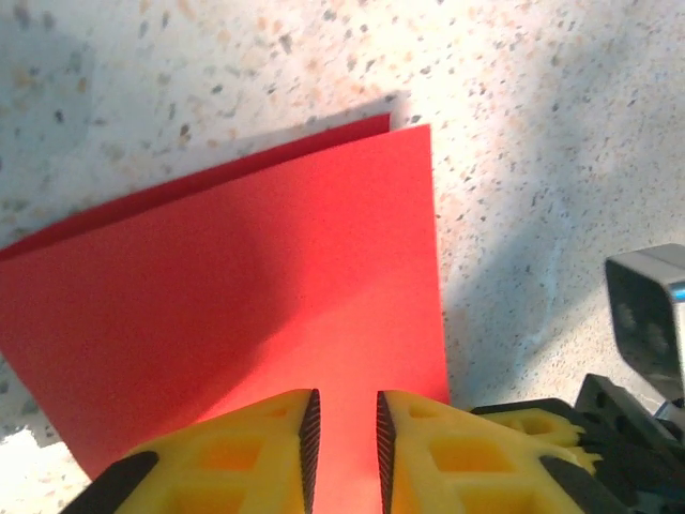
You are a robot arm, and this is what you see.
- Determine whether the surface at (299, 453) or the surface at (232, 287) is closer to the camera.
- The surface at (299, 453)
- Please tell me the depth of the surface at (47, 86) as seen from the camera.
- Approx. 6.7 cm
- How far does the surface at (390, 317) lie from the point of view of this shot?
- Approx. 13.2 cm
- how about the surface at (591, 262), is it farther than 10 cm from the camera
- Yep
- Any idea how far the surface at (591, 262) is from the surface at (262, 20)?
- Approx. 21.9 cm
- What distance separates the surface at (262, 20) from the camera?
- Approx. 8.4 cm
- Quick one: depth of the surface at (95, 217)?
- Approx. 7.6 cm
- So how far is the surface at (95, 217) from the surface at (232, 287)?
- Approx. 3.2 cm
